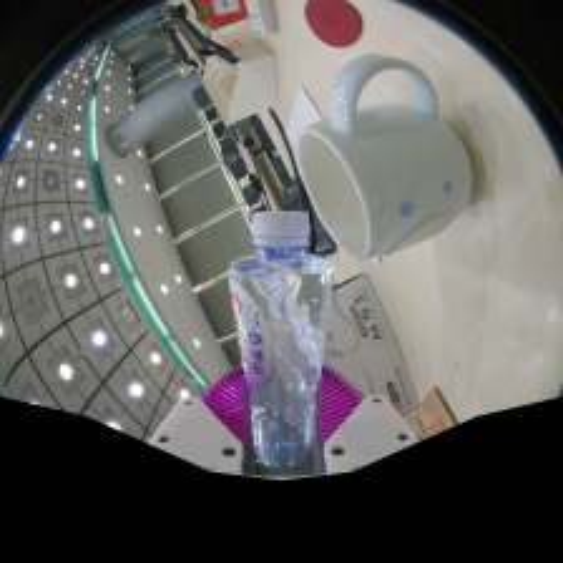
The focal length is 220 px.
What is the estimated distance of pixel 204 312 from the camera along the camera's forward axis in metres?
5.09

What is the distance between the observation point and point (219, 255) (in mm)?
5053

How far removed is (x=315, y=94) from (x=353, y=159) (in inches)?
9.69

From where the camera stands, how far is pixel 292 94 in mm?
267

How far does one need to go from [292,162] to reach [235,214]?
15.886 ft

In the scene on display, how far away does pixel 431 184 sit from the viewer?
0.08 meters

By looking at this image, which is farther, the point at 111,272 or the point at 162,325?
the point at 162,325

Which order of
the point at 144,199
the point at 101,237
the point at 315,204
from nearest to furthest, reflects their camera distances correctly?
the point at 315,204, the point at 101,237, the point at 144,199

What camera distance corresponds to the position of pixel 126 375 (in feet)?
6.19

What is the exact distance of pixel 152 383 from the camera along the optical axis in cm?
226.2

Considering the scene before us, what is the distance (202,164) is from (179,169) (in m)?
0.65

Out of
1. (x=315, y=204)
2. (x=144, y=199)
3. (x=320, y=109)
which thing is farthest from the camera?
(x=144, y=199)

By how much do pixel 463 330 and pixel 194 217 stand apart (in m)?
5.57

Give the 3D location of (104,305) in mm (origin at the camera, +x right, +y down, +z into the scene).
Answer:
(-2216, 311, 2021)

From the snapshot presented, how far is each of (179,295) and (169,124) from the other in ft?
12.06

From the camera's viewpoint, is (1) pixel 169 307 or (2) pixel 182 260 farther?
(2) pixel 182 260

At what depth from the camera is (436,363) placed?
235mm

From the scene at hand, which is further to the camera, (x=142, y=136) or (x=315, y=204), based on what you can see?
(x=142, y=136)

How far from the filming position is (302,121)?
30.4cm

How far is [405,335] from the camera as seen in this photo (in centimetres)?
31.9

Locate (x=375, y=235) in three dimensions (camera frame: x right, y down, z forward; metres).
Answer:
(0.042, -0.020, 0.091)

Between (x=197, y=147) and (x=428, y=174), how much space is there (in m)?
6.30

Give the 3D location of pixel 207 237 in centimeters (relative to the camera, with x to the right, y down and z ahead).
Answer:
(-181.4, -102.8, 500.1)
